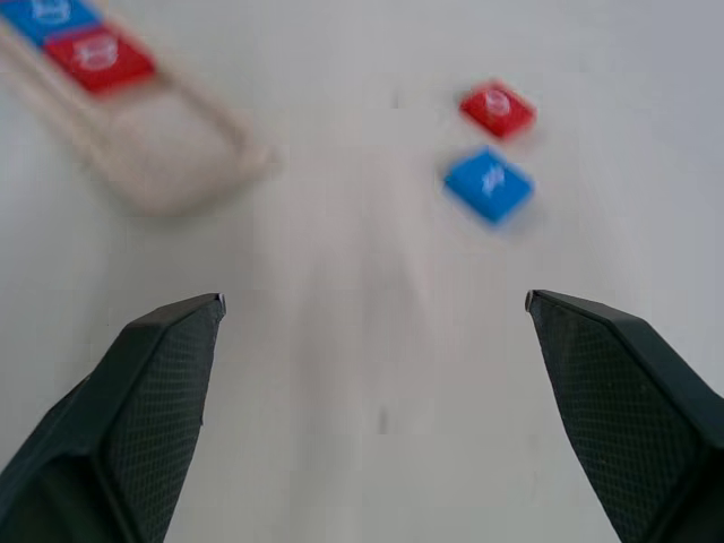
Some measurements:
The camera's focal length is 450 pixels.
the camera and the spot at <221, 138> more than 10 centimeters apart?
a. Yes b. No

a

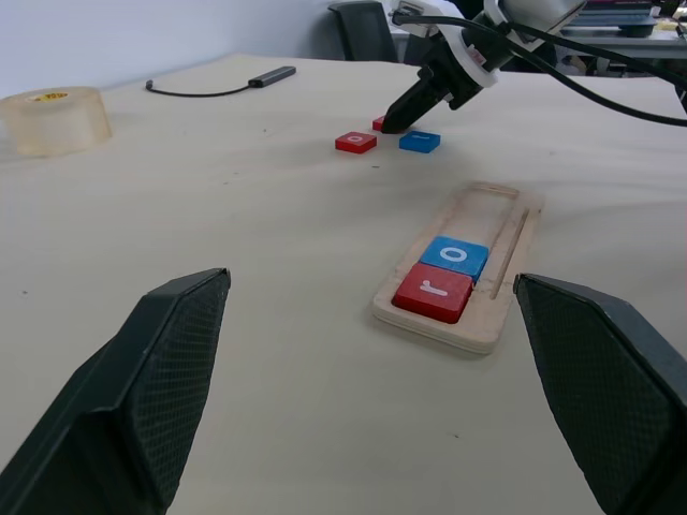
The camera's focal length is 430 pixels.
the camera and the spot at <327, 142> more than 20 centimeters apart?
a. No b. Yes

b

